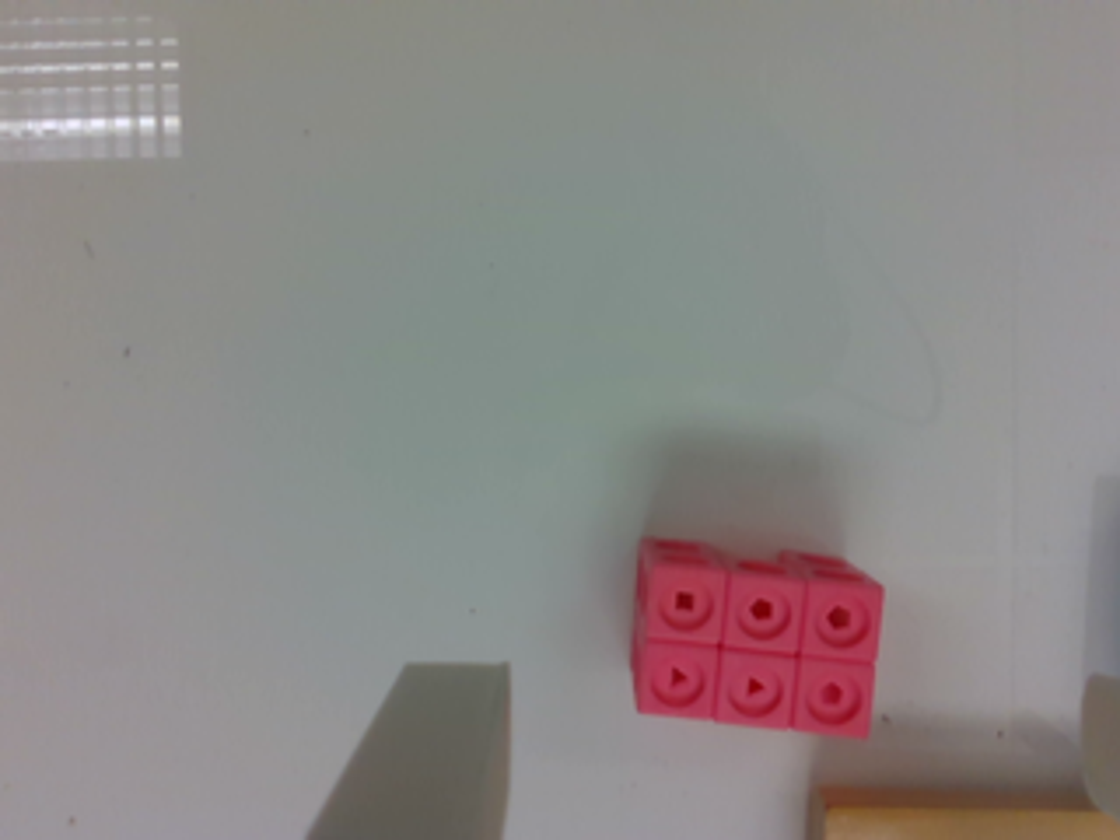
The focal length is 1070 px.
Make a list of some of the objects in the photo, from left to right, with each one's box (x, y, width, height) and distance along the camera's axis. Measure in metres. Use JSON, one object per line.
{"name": "pink cube block", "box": [634, 626, 84, 95], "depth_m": 0.275}
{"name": "pink cube block", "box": [637, 539, 91, 105], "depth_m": 0.273}
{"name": "pink cube block", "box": [714, 651, 84, 77], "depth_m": 0.275}
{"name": "pink cube block", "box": [721, 560, 84, 94], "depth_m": 0.274}
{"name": "pink cube block", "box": [780, 553, 106, 109], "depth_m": 0.273}
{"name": "pink cube block", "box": [794, 658, 81, 80], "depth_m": 0.277}

